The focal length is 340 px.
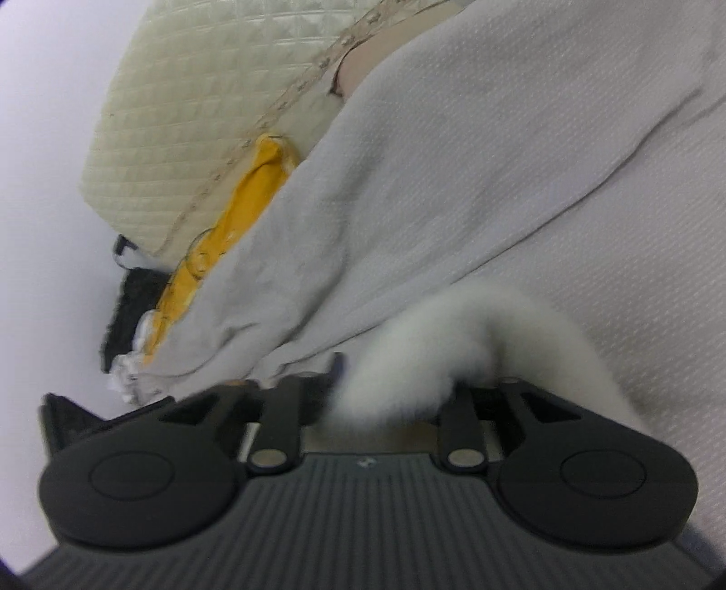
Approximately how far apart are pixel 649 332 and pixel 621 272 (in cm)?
4.2

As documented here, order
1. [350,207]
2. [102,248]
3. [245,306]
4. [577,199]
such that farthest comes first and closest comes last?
1. [102,248]
2. [245,306]
3. [350,207]
4. [577,199]

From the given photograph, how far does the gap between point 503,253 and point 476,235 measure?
0.094 feet

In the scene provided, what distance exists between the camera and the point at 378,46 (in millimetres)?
442

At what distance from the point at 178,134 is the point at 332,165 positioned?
1.774 feet

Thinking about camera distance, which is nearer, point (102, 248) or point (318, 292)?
point (318, 292)

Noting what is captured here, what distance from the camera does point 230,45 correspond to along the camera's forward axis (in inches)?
18.57

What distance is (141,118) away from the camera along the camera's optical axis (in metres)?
0.571

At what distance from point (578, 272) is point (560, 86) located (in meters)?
0.163

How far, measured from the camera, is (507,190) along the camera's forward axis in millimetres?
236

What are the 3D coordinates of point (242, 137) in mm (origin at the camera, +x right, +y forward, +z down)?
(-269, 625, -310)

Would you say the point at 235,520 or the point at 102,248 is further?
the point at 102,248

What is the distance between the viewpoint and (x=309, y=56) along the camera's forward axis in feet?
1.630

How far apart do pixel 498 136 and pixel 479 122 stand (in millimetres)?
20

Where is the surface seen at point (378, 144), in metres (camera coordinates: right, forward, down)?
(0.007, 0.288, -0.129)

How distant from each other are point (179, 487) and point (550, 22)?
36.1 cm

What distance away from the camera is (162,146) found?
630 millimetres

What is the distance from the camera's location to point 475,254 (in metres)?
0.233

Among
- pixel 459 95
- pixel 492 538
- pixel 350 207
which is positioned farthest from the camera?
pixel 350 207

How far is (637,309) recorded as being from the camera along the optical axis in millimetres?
143

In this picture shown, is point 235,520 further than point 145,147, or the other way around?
point 145,147

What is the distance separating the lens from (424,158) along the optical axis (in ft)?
0.897

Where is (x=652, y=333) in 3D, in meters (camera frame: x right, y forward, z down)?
(0.150, 0.132, 0.026)
